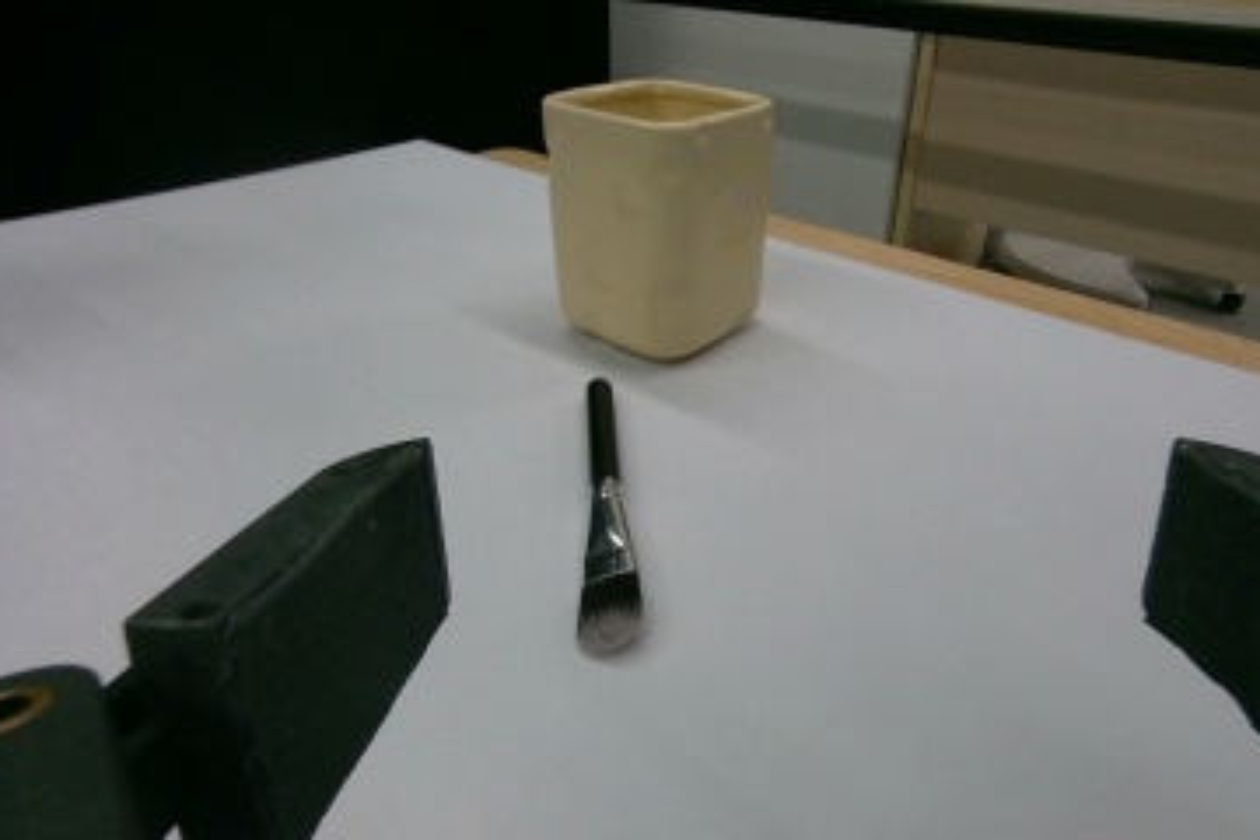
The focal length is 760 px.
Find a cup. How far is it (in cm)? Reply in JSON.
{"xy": [659, 145], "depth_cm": 29.5}
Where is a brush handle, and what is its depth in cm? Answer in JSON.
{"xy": [600, 393], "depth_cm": 31.4}
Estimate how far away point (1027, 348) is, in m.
0.382
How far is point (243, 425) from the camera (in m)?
0.303
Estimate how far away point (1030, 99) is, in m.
1.330
